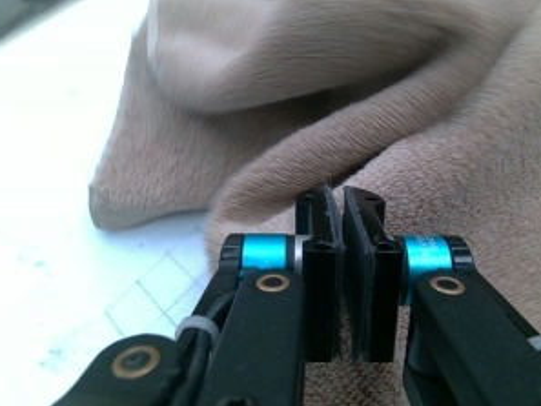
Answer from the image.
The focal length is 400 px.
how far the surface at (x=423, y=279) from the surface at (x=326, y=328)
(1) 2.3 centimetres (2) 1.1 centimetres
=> 1
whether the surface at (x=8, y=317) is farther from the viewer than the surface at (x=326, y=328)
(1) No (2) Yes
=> 2
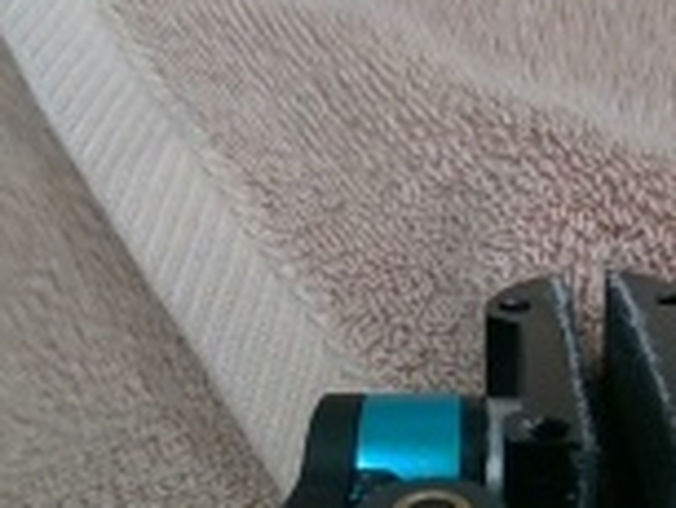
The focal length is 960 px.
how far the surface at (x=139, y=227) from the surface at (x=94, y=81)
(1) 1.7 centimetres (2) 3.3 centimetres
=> 2
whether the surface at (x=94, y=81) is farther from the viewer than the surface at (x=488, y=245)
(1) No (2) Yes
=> 2
